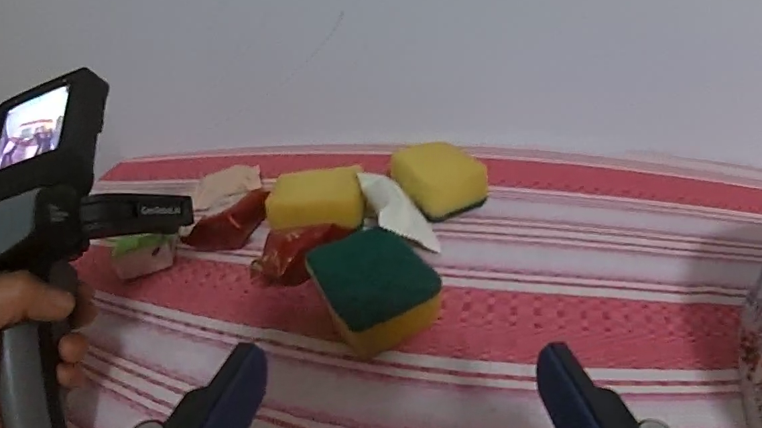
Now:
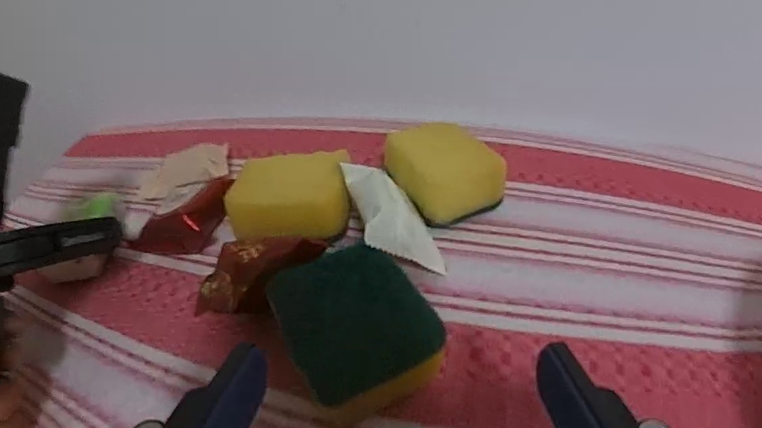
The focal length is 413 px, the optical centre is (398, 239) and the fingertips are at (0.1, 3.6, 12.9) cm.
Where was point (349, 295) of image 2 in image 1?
[369, 260]
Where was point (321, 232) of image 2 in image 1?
[344, 222]
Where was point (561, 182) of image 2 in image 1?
[536, 185]
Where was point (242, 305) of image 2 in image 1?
[287, 273]
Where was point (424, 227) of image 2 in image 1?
[424, 219]
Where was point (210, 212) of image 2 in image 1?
[250, 216]
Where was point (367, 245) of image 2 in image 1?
[381, 227]
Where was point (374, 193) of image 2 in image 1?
[384, 192]
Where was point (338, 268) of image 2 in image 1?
[360, 244]
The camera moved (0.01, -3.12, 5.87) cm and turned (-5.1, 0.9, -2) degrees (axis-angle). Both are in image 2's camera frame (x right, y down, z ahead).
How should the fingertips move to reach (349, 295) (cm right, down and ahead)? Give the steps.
Same point in image 1: (369, 260)
Lens distortion: small
Corrected for the turn = (369, 260) rotated by (5.1, -0.9, 2) degrees = (362, 222)
Disparity in y = 222 − 295 = -73 px
Pixels from centre = 222 − 239 = -17 px
Depth = (focal length × move down − pixels from centre × move ahead) / disparity = (413 × (-3.12) − (-17) × 5.87) / (-73) = (-1288.56 − (-99.79)) / (-73) = -1188.77 / (-73) = 16.3 cm
Right of the camera = (x − centre x) × depth / focal length = (349 − 398) × 16.3 / 413 = -1.9 cm
Down from the camera = (y − centre y) × depth / focal length = (295 − 239) × 16.3 / 413 = 2.2 cm
From the fingertips = (right, down, depth) − fingertips = (-1.9, 2.2, 16.3) − (0.1, 3.6, 12.9) = (-2.0, -1.4, 3.4) cm
Would closing now pinch that exact spot? no
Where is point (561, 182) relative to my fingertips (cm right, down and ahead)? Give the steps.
Same point in image 1: (536, 185)
Lens distortion: small
Corrected for the turn = (536, 185) rotated by (5.1, -0.9, 2) degrees = (533, 152)
Disparity in y = 152 − 182 = -30 px
Pixels from centre = 152 − 239 = -87 px
Depth = (focal length × move down − pixels from centre × move ahead) / disparity = (413 × (-3.12) − (-87) × 5.87) / (-30) = (-1288.56 − (-510.69)) / (-30) = -777.87 / (-30) = 25.9 cm
Right of the camera ≈ 10.9 cm
Down from the camera ≈ -3.8 cm
From the fingertips = (right, down, depth) − fingertips = (10.9, -3.8, 25.9) − (0.1, 3.6, 12.9) = (10.8, -7.4, 13.0) cm
Would closing now pinch that exact spot? no
